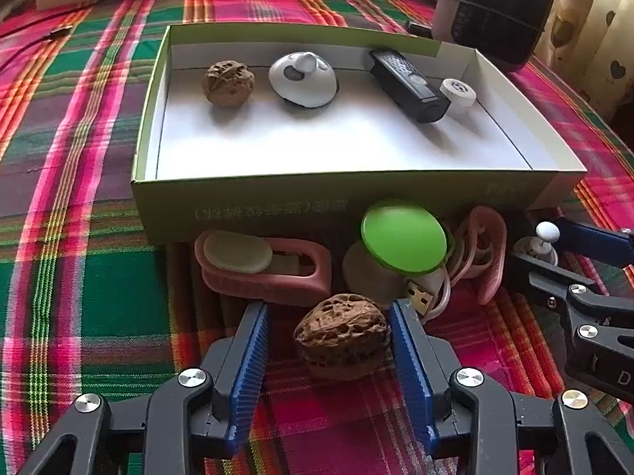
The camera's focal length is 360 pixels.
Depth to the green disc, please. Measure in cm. 12.7 centimetres.
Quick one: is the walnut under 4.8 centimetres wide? Yes.
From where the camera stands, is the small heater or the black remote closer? The black remote.
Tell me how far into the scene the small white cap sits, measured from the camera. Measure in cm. 23.2 centimetres.
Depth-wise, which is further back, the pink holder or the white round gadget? The white round gadget.
